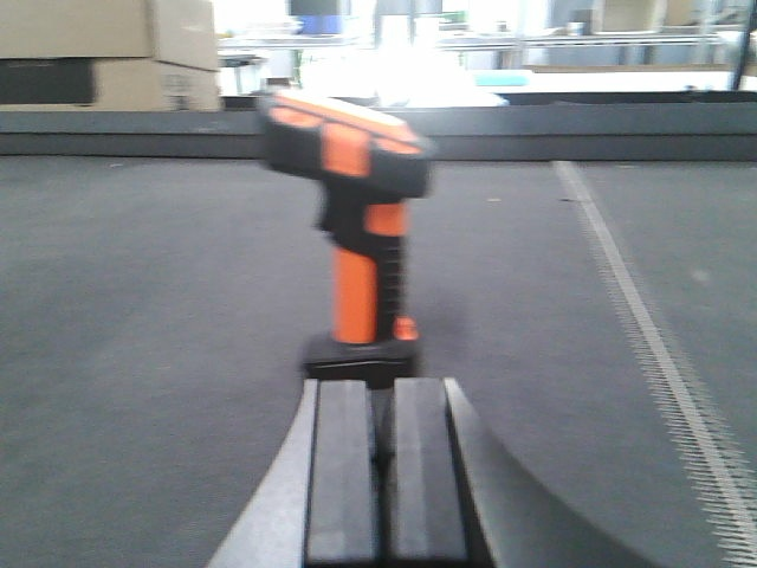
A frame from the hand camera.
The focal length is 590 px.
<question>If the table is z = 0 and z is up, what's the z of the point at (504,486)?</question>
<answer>6.4 inches.</answer>
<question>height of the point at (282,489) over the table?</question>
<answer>6.4 inches.</answer>
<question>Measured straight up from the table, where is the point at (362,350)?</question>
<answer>1.1 inches.</answer>
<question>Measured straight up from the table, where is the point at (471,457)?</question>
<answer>6.4 inches.</answer>
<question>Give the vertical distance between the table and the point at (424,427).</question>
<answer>6.3 inches.</answer>
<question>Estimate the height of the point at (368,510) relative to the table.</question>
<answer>6.4 inches.</answer>
